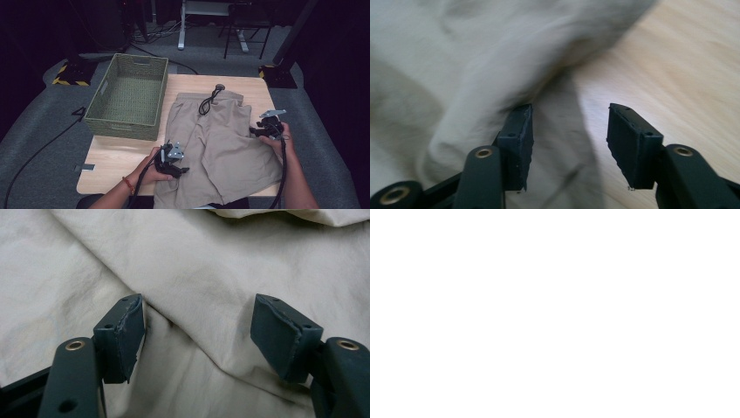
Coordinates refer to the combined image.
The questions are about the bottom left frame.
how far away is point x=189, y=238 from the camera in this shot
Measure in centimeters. 14.1 cm
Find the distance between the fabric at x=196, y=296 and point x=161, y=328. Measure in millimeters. 31 mm
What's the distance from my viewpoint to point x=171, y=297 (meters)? 0.123 m
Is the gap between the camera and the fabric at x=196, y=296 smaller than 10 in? Yes
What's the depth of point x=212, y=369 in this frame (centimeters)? 11.4 cm
